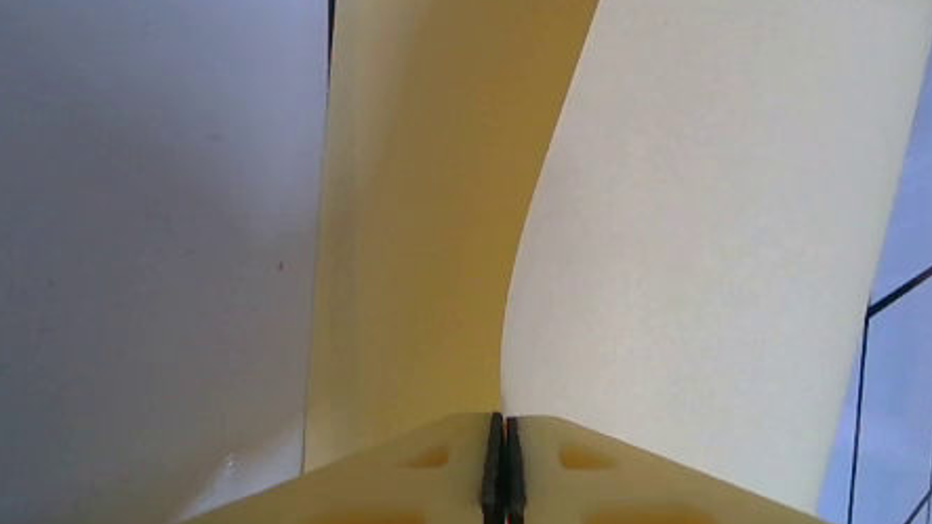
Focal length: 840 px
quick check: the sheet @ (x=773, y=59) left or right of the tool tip Right.
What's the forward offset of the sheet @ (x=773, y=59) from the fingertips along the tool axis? 3.2 inches.
